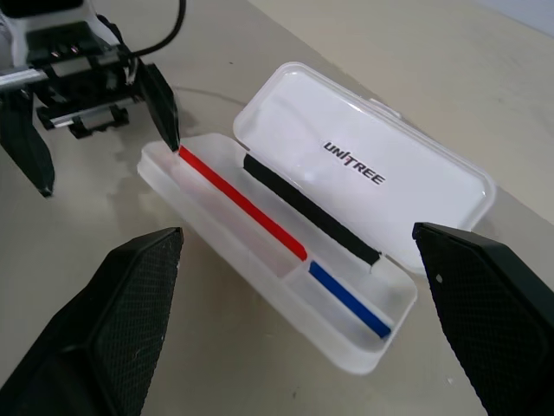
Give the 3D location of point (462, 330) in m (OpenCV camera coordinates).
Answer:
(0.042, 0.027, 0.076)

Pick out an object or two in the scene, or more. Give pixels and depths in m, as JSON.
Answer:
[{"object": "pencil case", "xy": [363, 172], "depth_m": 0.241}]

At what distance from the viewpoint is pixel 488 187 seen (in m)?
0.203

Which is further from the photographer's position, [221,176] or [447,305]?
[221,176]

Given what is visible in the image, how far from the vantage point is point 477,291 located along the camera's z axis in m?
0.071

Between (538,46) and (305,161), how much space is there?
1.551 ft

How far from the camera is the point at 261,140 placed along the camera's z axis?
0.900 feet

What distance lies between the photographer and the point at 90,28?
8.02 inches

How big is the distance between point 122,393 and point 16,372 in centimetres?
1.8

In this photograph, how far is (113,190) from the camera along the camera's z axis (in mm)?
269

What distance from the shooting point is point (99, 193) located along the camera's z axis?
0.266 meters

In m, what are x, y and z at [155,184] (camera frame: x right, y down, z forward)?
(-0.092, -0.019, 0.267)

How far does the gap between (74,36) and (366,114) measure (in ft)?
0.623

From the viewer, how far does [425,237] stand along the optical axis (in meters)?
0.095

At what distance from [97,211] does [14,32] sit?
0.398 feet

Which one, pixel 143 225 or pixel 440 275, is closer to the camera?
pixel 440 275

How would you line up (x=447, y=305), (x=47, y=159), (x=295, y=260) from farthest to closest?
1. (x=295, y=260)
2. (x=47, y=159)
3. (x=447, y=305)

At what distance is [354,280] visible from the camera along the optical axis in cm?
23.3
